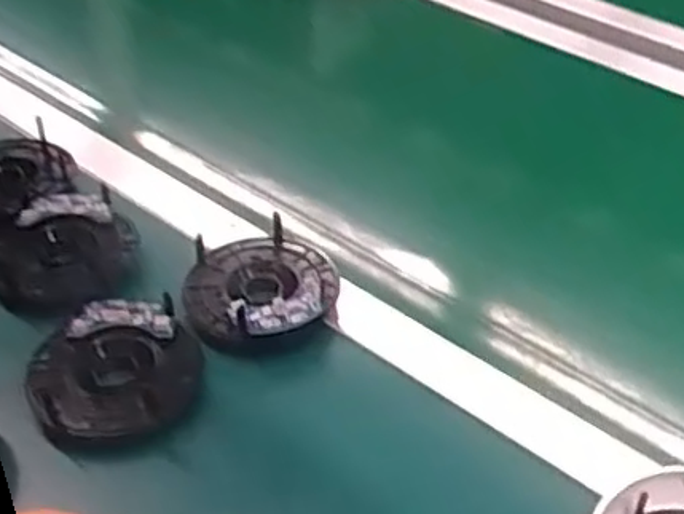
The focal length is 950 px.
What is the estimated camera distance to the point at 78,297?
0.637 m

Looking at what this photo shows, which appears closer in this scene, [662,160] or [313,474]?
[313,474]

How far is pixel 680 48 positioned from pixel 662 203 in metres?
0.152

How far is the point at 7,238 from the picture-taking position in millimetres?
700

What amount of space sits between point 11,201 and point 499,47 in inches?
21.08

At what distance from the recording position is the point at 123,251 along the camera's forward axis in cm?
67.8

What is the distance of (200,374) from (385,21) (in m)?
0.581

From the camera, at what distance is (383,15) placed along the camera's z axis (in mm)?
1046

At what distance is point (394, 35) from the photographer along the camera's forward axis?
1.059m

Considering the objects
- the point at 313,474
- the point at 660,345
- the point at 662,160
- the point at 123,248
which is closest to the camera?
the point at 313,474

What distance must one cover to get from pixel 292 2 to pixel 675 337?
554 mm

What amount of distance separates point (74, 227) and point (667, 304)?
607mm

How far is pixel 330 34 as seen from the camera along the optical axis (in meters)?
1.084

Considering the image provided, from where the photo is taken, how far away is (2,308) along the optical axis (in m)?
0.642

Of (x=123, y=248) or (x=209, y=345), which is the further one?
(x=123, y=248)

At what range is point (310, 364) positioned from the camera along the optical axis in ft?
1.960

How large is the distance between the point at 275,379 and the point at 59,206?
8.88 inches

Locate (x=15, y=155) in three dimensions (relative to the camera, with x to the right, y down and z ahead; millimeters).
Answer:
(-259, -80, 763)

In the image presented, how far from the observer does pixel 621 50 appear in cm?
92.3

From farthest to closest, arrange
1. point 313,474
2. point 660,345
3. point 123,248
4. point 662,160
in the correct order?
point 660,345 → point 662,160 → point 123,248 → point 313,474

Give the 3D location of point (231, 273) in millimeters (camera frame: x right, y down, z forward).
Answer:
(-75, 11, 656)

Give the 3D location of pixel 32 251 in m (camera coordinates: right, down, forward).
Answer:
(-0.219, -0.004, 0.681)

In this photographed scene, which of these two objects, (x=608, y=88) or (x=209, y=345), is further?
(x=608, y=88)
